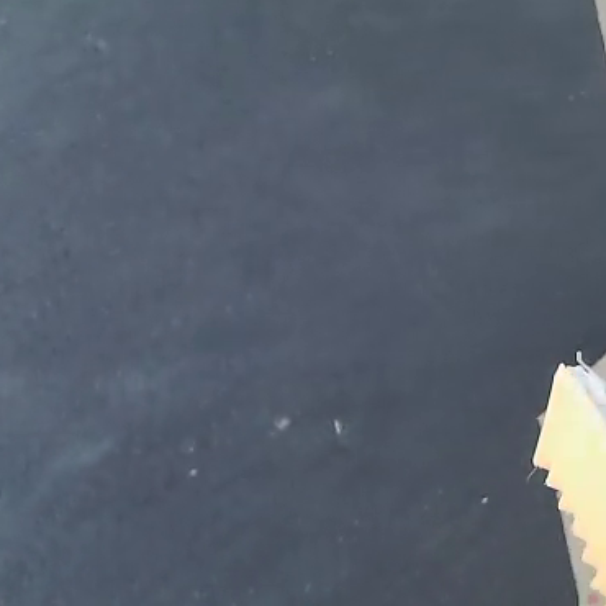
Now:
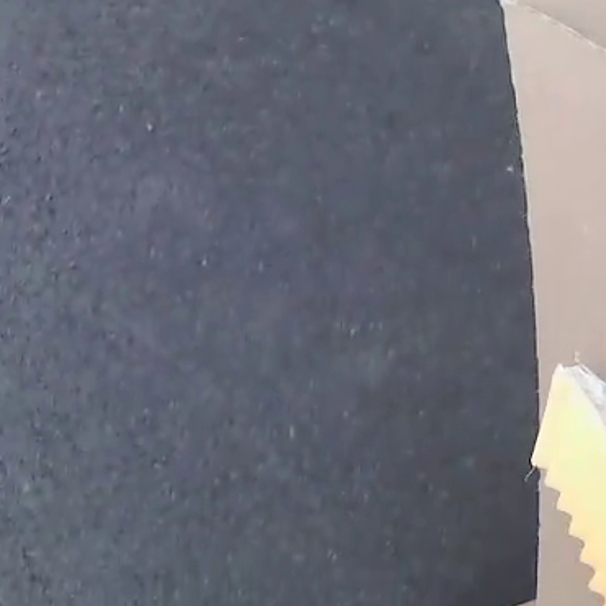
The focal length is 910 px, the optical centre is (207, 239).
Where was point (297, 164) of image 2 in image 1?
[426, 87]
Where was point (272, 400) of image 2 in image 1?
[421, 241]
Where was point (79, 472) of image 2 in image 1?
[279, 292]
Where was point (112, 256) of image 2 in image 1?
[297, 142]
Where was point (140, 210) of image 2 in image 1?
[316, 112]
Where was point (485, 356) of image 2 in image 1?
[567, 218]
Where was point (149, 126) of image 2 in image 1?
[318, 58]
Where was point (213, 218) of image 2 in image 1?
[370, 119]
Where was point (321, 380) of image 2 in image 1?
[454, 229]
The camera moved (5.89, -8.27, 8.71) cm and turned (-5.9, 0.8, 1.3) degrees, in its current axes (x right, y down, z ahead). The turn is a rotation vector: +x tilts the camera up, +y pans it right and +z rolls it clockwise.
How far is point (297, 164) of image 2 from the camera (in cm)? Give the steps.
In image 1: (426, 87)
Lens distortion: too large to triangulate
Depth ≈ 28.3 cm
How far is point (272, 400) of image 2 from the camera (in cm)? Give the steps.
In image 1: (421, 241)
Lens distortion: small
With the camera's turn undone = (421, 241) rotated by (5.9, -0.8, -1.3) degrees = (408, 142)
Disparity in y = 142 - 400 = -258 px
Pixels from centre = 142 - 239 = -97 px
Depth = (focal length · move down - pixels from centre · move ahead) / disparity = (910 · (-8.27) - (-97) · 8.71) / (-258) = (-7525.7 - (-844.87)) / (-258) = -6680.83 / (-258) = 25.9 cm
